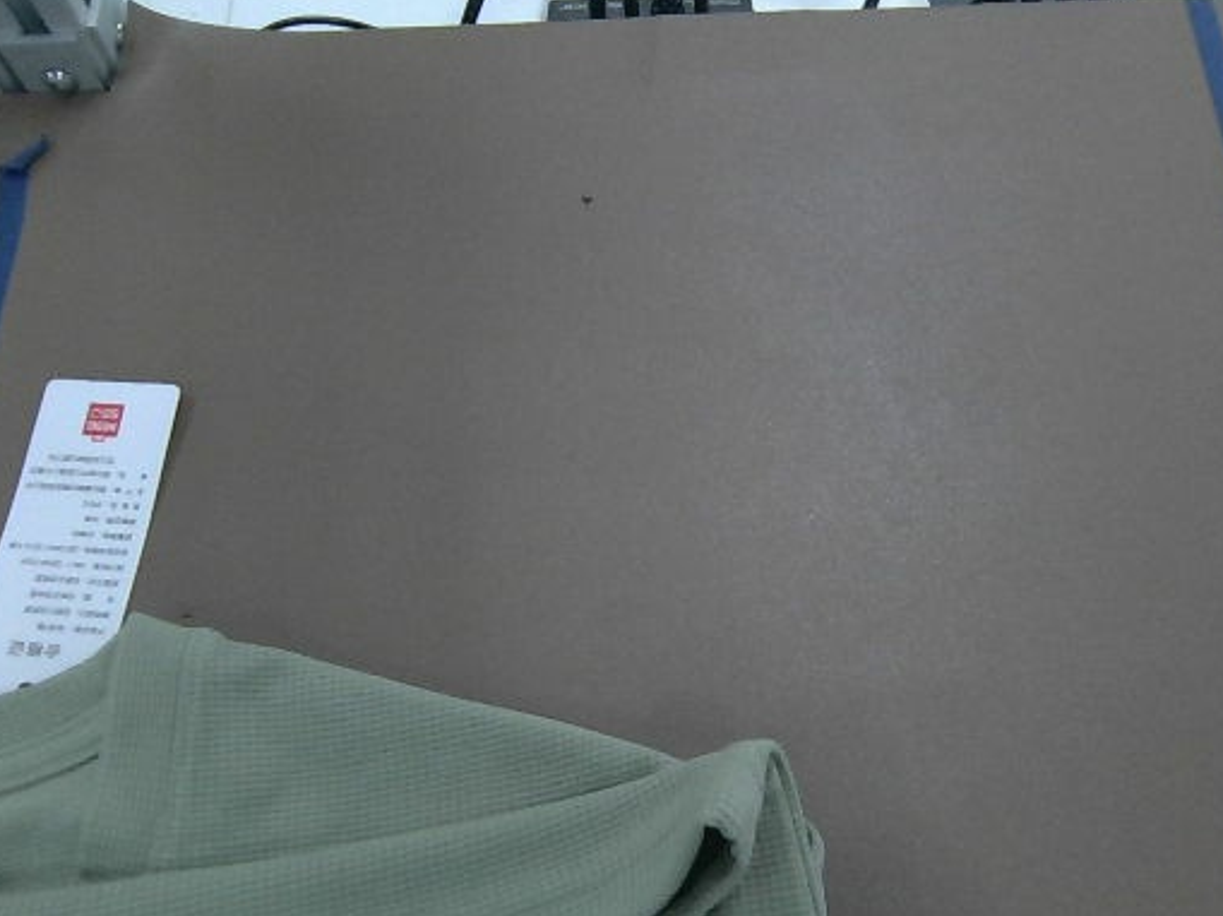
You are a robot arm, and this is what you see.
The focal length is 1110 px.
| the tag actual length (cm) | 9 |
